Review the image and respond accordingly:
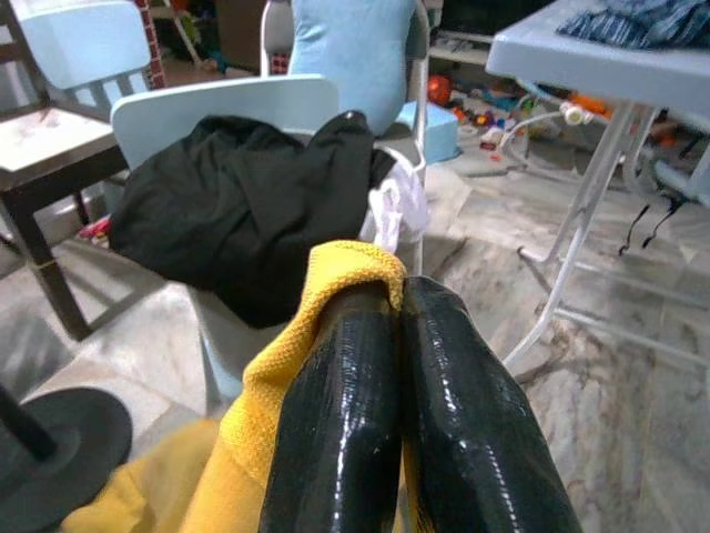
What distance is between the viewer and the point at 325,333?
74 mm

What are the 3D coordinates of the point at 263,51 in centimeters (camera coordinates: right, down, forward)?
(-23.9, -53.7, 112.3)

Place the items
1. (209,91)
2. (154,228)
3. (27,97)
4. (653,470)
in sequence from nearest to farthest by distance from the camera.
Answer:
(154,228) → (209,91) → (653,470) → (27,97)

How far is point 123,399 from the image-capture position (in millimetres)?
986

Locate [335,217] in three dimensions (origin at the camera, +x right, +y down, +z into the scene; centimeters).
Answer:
(-2.6, -5.4, 49.2)

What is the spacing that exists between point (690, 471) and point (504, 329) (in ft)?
1.551

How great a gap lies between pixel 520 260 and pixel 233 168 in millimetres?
1109

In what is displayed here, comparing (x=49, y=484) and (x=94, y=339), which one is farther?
(x=94, y=339)

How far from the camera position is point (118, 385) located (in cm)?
101.1

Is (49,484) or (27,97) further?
(27,97)

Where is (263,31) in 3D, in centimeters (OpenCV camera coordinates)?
(-23.7, -58.0, 111.0)

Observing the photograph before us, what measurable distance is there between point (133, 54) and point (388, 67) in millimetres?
820

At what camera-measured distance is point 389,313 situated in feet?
0.259

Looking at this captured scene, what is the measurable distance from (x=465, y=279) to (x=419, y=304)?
4.280ft

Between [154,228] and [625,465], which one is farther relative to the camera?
[625,465]

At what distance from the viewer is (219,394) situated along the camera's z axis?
98.0 cm

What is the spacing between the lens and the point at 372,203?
0.518 meters

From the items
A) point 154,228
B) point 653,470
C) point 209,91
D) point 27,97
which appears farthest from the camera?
point 27,97

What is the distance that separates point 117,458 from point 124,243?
587 mm

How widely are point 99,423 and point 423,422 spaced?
1.055m

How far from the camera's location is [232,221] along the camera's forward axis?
0.461m

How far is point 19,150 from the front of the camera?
0.968 m

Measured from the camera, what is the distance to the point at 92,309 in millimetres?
1199
